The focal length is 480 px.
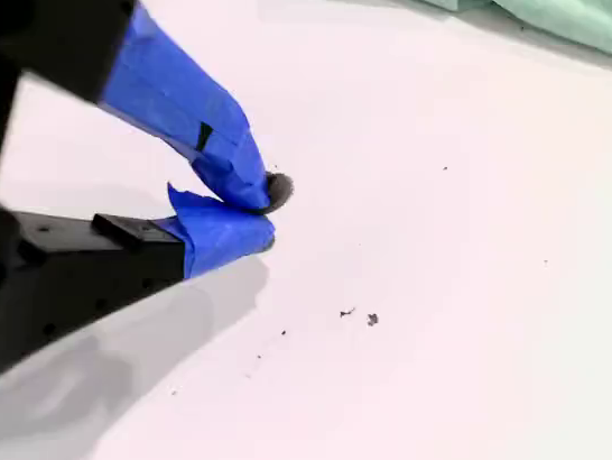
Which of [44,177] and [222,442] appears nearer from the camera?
[222,442]

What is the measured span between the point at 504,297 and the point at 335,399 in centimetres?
6.4

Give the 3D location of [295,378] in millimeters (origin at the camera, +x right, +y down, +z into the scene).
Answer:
(-3, 46, 135)

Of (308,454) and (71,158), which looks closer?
(308,454)

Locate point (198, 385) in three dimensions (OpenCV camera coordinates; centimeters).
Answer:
(-2.9, 4.7, 13.3)

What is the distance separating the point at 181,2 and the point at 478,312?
18.2 centimetres

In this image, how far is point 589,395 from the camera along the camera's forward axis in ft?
0.453

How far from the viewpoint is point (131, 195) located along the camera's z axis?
161mm

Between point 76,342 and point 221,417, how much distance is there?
0.047 metres

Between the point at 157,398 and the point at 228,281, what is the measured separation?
0.040 metres

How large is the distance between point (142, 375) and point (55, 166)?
0.084m

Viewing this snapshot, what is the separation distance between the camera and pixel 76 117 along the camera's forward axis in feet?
0.580

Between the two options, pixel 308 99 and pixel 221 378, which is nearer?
pixel 221 378

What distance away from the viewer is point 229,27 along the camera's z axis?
0.206 metres

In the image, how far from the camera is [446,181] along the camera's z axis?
0.174 m

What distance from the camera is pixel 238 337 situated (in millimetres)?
140

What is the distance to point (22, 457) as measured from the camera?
12.2 centimetres

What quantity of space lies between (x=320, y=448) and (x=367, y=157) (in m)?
0.107

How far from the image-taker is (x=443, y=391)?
13.6cm

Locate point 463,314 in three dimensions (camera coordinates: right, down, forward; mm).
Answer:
(49, 29, 148)

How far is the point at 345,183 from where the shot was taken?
17.0cm
